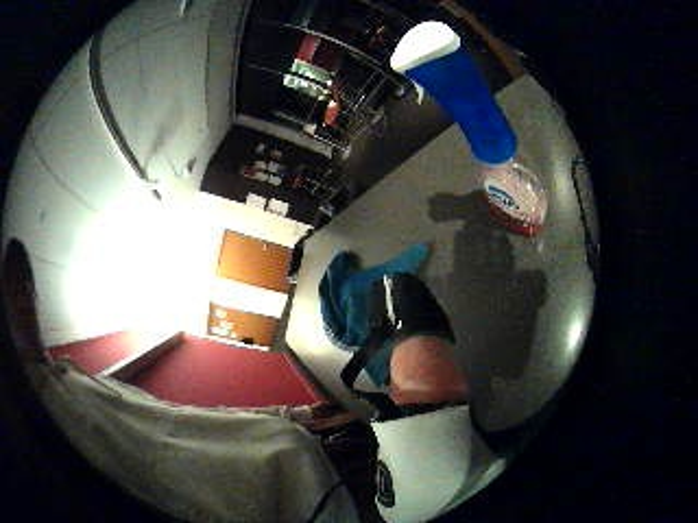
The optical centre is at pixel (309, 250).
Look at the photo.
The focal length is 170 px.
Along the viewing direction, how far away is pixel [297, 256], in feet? Roughly 6.4 feet from the viewpoint.
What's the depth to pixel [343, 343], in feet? I'd say 1.2 feet.
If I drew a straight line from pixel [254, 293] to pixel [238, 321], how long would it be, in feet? 3.2 feet or so.
